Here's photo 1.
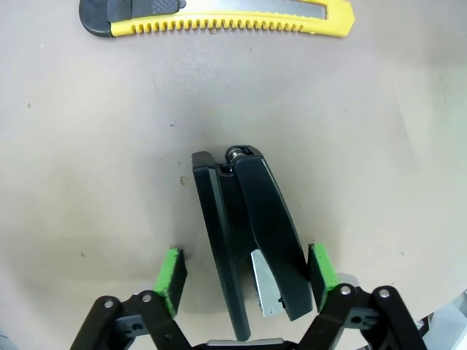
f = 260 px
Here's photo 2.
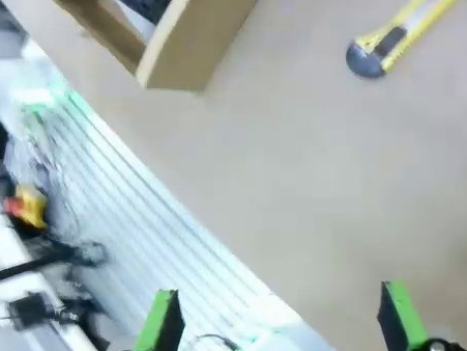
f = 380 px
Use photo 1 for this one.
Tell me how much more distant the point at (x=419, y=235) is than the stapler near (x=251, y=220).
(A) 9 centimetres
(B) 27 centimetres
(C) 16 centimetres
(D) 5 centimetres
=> D
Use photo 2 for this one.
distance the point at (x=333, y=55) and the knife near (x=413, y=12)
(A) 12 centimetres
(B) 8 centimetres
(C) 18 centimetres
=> B
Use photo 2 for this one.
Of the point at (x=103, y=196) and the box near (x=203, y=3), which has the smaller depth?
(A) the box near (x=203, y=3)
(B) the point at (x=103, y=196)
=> A
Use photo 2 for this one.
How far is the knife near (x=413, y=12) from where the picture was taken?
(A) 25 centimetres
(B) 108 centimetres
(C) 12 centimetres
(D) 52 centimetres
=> A
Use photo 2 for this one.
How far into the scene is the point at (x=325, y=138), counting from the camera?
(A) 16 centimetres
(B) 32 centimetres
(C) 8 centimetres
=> B
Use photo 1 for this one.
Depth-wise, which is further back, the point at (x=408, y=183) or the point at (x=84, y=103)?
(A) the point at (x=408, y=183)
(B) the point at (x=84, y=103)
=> A
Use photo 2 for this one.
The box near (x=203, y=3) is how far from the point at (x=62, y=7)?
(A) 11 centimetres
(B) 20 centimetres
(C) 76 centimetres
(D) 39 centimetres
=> B
